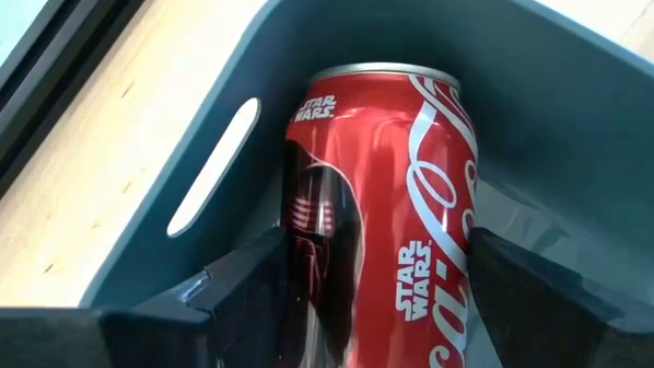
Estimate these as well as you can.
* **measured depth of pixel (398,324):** 3.5 inches.
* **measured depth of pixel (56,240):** 6.8 inches.
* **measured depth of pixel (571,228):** 5.6 inches.
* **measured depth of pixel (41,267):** 6.8 inches.
